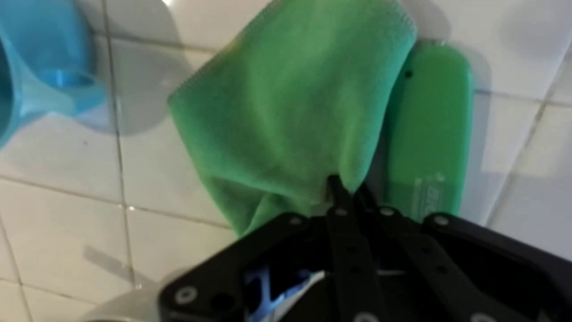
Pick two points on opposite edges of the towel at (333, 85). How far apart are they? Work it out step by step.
Actual size ≈ 12.4 cm
Edges: (191, 159), (413, 44)
Apparent size = √((413 - 191)² + (159 - 44)²) = 250 px
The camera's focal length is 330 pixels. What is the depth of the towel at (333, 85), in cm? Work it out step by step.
Distance from the camera = focal length · actual size / apparent size = 330 · 12.4 / 250 = 16.4 cm
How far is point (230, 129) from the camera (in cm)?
17.3
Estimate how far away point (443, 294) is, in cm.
7.7
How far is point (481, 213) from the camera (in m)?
0.181
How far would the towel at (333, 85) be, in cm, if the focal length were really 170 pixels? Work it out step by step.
Distance from the camera = focal length · actual size / apparent size = 170 · 12.4 / 250 = 8.4 cm
